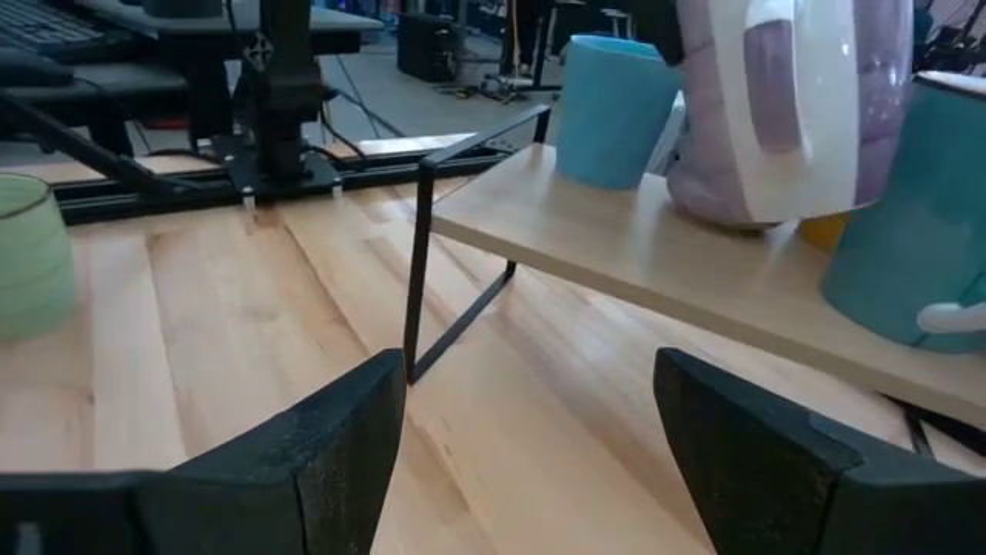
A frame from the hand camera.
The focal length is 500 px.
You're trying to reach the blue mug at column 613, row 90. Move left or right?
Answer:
right
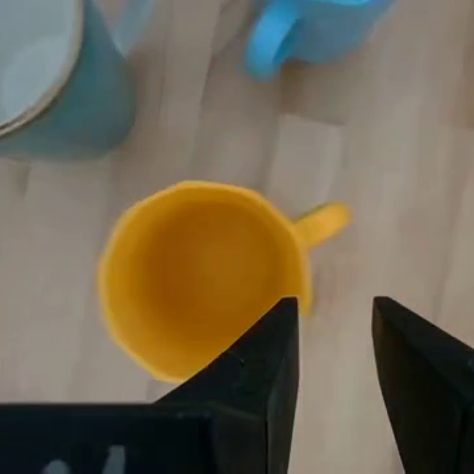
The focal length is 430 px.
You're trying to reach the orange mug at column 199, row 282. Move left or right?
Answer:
left
